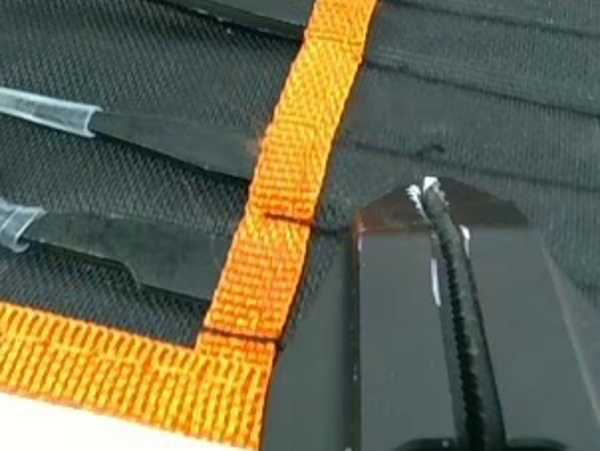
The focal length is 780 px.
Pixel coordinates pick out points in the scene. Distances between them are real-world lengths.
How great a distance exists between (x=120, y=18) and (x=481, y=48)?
0.062 m

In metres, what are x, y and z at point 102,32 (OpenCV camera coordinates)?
(-0.033, -0.033, 0.132)

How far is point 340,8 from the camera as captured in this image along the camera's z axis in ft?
0.428

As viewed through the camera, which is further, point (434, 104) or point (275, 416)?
point (434, 104)

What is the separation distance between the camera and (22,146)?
118 millimetres

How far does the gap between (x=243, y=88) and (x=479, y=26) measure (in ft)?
0.134

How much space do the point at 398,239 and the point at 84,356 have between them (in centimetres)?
4.4

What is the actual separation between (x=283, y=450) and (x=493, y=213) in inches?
1.52

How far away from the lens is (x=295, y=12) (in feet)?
0.426

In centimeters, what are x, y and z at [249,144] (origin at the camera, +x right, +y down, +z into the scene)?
(-0.7, -1.2, 11.5)

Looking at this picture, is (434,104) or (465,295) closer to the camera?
(465,295)

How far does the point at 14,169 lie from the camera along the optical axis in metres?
0.116

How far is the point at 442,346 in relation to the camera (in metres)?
0.065

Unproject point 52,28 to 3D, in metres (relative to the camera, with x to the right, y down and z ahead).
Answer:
(-0.042, -0.033, 0.133)

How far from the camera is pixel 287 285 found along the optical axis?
103 millimetres

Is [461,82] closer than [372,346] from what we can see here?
No

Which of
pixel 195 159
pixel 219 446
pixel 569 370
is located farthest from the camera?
pixel 195 159

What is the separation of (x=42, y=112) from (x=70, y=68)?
0.011 metres

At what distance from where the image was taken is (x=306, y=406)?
0.209ft

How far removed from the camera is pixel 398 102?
0.120 metres

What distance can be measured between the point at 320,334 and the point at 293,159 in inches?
1.84

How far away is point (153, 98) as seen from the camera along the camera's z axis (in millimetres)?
122

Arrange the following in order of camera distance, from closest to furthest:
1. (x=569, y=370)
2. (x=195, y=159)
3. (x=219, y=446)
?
(x=569, y=370)
(x=219, y=446)
(x=195, y=159)
